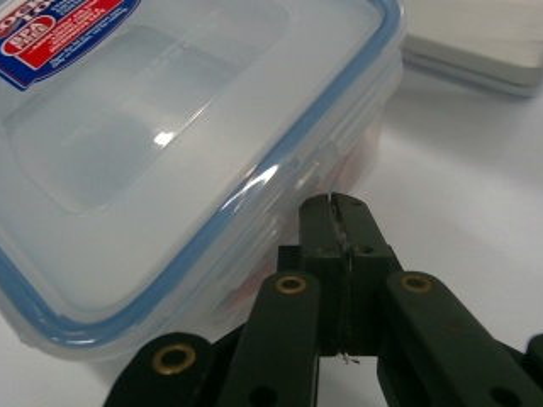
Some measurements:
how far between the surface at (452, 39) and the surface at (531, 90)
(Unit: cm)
4.0 cm.
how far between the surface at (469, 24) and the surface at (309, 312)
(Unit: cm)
16.2 cm.
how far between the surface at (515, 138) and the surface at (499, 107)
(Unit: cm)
1.7 cm.
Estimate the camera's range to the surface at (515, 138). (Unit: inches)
5.7 in.
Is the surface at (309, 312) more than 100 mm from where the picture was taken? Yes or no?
No.
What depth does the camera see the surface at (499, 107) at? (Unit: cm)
15.4 cm.
